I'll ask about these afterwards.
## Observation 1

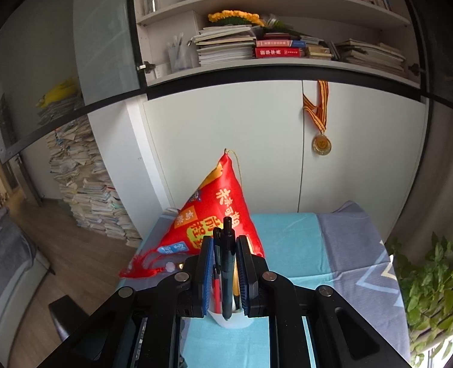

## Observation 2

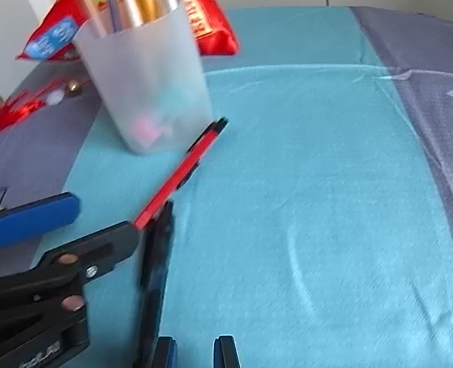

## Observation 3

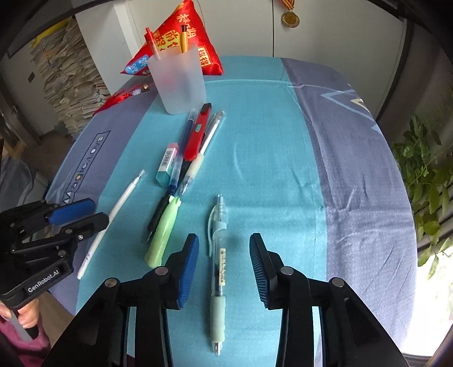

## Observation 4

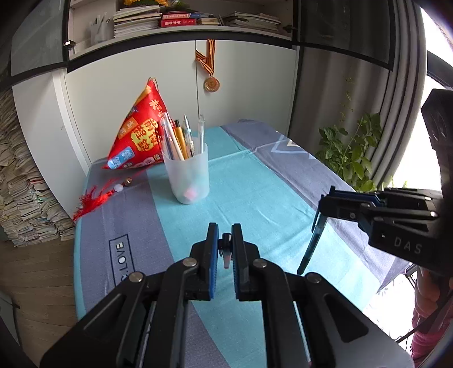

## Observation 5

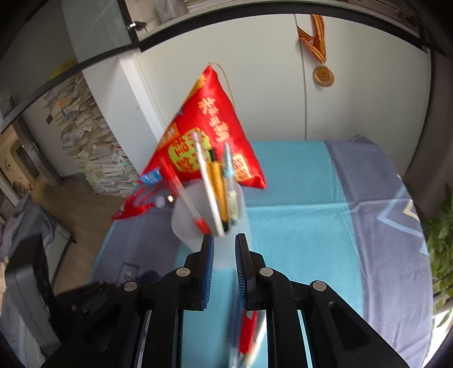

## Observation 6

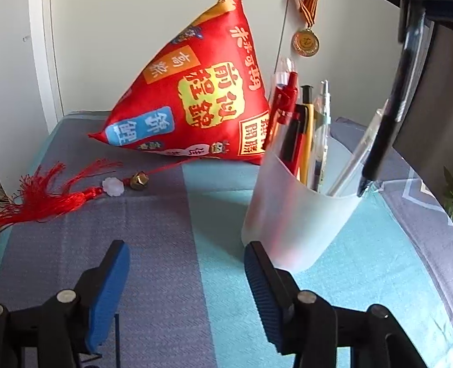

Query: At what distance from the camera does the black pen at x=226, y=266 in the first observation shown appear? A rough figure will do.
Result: The depth is 11cm.
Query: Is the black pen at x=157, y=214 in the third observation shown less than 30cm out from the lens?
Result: Yes
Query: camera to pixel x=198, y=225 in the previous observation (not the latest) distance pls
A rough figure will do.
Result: It's roughly 16cm from the lens.
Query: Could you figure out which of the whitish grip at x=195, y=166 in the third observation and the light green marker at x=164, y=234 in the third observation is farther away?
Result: The whitish grip is further away.
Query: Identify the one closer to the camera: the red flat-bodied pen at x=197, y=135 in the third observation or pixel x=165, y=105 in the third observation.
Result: Should be the red flat-bodied pen at x=197, y=135 in the third observation.
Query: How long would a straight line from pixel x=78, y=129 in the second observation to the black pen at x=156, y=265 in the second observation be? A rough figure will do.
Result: Around 17cm.
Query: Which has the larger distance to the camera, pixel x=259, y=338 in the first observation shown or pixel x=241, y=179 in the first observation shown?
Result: Looks like pixel x=241, y=179 in the first observation shown.
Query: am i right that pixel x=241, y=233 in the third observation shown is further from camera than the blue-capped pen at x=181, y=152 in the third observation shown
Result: No
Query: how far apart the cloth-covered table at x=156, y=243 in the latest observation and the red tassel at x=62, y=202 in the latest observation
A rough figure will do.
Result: Around 9cm, point to point.
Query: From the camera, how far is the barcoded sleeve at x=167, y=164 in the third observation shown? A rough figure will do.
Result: Somewhere near 17cm.
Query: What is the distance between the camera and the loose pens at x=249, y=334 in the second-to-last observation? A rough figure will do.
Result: Roughly 13cm.
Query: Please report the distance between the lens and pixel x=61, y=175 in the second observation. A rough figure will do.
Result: The camera is 24cm from pixel x=61, y=175 in the second observation.
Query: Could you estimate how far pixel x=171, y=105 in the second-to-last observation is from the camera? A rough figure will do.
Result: Approximately 55cm.
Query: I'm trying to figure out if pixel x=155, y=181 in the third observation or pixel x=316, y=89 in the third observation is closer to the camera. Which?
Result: Pixel x=155, y=181 in the third observation is closest.
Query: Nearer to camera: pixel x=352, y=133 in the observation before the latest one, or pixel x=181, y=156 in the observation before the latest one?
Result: Pixel x=181, y=156 in the observation before the latest one sits closer.
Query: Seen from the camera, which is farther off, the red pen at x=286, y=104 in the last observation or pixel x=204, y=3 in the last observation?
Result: Pixel x=204, y=3 in the last observation, I'd say.
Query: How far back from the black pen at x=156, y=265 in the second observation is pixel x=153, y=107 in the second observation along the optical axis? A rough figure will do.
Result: The gap is 4cm.
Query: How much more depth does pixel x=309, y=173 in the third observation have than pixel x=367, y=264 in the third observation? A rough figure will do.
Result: It's 5cm deeper.
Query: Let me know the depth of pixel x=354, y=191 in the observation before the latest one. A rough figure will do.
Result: Roughly 23cm from the viewpoint.
